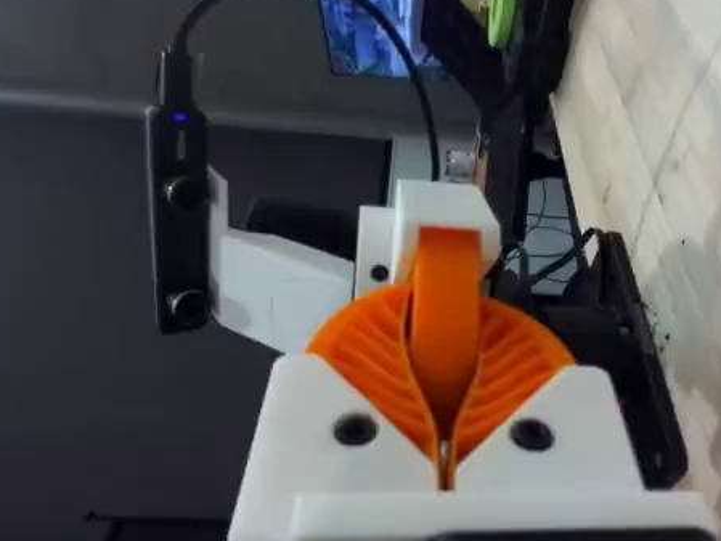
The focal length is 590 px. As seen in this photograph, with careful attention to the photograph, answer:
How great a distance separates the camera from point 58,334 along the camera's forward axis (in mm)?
2468

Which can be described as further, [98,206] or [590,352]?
[98,206]

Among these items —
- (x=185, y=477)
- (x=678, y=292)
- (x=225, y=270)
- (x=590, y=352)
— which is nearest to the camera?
(x=225, y=270)

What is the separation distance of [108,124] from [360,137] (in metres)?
1.32

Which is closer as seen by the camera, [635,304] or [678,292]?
[678,292]

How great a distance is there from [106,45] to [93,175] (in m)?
0.66

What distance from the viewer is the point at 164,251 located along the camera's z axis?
0.33 meters

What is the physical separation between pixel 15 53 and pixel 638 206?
3491 mm

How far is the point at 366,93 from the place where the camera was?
3.27 meters

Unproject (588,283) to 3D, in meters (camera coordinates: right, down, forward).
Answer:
(0.198, 0.011, 0.492)

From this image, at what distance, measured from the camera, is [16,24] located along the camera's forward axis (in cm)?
303.5

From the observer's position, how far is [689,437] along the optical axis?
0.33 meters

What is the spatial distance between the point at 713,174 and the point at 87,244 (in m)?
2.81

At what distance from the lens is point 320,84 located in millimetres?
3252

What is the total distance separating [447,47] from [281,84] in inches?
95.49

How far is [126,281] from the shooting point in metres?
2.63

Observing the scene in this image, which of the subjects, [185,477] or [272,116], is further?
[272,116]

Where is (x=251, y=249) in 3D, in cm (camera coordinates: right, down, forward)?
(-5.6, -1.1, 31.5)

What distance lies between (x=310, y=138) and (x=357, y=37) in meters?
1.71

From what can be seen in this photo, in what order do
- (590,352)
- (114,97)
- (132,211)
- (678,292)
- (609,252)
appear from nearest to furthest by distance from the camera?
(678,292)
(590,352)
(609,252)
(132,211)
(114,97)

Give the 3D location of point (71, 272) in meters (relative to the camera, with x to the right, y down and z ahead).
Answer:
(-1.225, 0.007, 2.669)

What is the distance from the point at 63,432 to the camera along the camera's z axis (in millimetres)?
2206

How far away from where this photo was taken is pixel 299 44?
10.181 feet
